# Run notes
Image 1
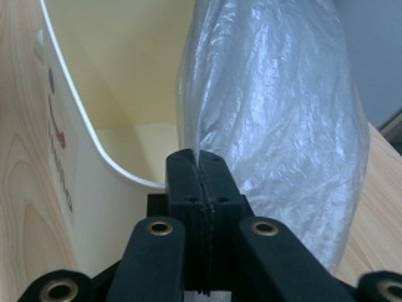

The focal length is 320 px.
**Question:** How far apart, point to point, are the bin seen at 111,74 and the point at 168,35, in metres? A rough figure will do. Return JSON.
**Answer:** {"answer_m": 0.06}

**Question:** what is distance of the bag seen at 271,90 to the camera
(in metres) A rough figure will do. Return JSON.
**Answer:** {"answer_m": 0.17}

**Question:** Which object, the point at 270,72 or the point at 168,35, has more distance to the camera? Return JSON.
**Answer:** {"answer": "point at 168,35"}

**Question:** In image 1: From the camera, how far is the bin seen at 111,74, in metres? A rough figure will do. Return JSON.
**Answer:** {"answer_m": 0.25}

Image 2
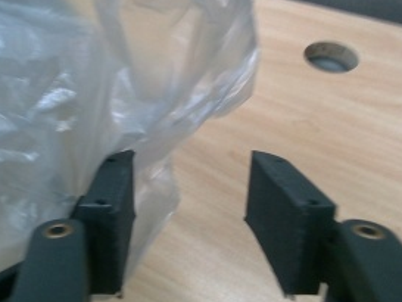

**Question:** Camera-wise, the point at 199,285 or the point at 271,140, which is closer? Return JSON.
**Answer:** {"answer": "point at 199,285"}

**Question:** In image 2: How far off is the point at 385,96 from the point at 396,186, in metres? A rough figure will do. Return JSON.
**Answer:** {"answer_m": 0.09}

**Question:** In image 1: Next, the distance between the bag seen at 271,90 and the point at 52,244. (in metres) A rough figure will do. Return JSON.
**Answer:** {"answer_m": 0.18}

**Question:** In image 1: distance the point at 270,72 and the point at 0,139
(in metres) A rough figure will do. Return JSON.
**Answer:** {"answer_m": 0.23}

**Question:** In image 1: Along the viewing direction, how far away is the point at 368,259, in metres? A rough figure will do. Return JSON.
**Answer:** {"answer_m": 0.32}

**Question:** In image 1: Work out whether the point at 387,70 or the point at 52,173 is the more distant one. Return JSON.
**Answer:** {"answer": "point at 387,70"}

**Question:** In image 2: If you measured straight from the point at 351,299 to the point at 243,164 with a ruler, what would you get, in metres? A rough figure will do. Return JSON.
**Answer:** {"answer_m": 0.18}

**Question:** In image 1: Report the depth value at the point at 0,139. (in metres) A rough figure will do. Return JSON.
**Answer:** {"answer_m": 0.26}

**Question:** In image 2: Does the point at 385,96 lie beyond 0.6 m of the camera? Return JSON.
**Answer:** {"answer": false}

